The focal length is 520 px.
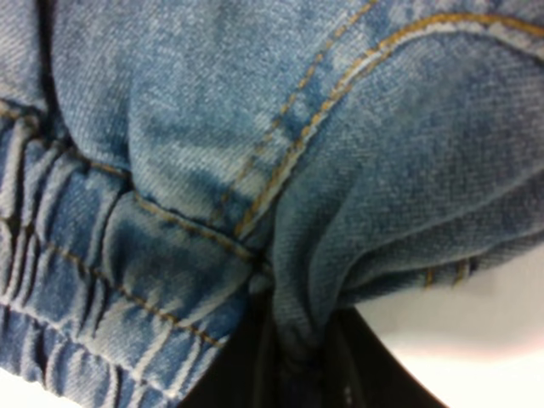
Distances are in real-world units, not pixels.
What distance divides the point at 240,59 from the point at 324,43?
0.056 feet

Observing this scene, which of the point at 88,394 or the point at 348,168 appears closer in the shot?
the point at 348,168

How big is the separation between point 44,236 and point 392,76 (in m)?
0.09

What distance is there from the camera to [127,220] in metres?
0.12

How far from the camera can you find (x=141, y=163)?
0.11 m

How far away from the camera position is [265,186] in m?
0.11

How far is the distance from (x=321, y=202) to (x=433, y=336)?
0.04m

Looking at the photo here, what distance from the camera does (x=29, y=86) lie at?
0.12 metres

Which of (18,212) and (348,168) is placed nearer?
(348,168)

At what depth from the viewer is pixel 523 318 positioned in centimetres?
11.5

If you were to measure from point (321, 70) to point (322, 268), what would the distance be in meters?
0.04

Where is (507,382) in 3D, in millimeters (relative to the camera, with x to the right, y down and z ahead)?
(54, 41, 119)

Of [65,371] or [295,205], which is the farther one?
[65,371]

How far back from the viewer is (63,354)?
0.13m

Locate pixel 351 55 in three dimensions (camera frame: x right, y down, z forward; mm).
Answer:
(15, -28, 101)

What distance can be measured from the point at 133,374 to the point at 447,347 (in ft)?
0.24

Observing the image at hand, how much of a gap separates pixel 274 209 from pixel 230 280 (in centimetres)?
1.8

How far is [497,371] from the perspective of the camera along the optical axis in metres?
0.12

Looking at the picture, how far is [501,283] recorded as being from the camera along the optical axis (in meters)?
0.11

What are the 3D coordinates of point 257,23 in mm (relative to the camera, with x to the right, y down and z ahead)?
(-3, -35, 102)

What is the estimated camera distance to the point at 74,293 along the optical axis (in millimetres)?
122
